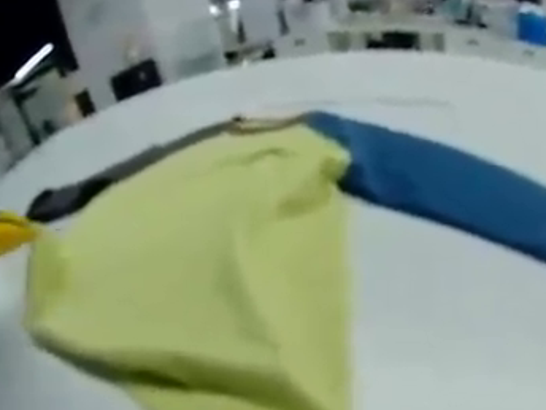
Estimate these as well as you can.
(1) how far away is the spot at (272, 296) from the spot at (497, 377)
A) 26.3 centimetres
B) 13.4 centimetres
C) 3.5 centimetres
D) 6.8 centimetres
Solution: B
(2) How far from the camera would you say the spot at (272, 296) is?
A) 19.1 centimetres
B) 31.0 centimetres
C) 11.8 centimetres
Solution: A
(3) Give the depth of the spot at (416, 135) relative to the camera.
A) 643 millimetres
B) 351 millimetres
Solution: B
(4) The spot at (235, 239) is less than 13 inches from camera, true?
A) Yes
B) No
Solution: A
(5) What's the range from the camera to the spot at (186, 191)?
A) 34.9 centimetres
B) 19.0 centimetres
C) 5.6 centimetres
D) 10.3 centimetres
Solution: A
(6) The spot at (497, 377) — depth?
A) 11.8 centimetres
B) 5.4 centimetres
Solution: A
